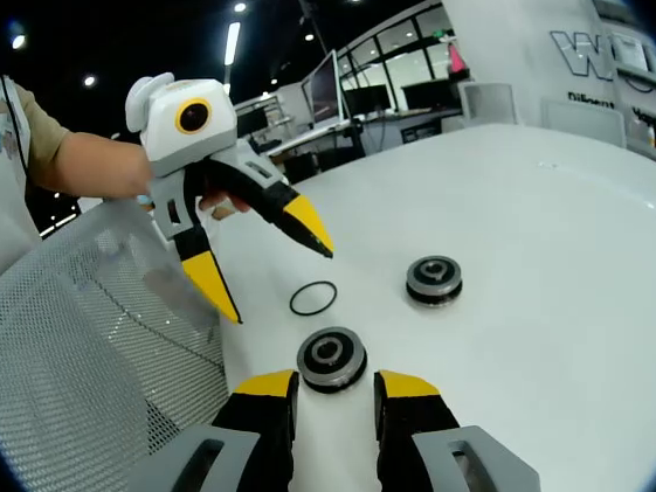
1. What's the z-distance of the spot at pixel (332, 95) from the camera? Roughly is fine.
Around 26in.
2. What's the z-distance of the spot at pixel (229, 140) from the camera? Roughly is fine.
Around 7in.
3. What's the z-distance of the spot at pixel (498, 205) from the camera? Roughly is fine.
Around 10in.
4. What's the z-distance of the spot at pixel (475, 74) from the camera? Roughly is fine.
Around 63in.
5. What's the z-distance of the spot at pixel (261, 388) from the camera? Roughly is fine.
Around 3in.
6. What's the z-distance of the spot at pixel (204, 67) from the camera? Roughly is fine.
Around 104in.
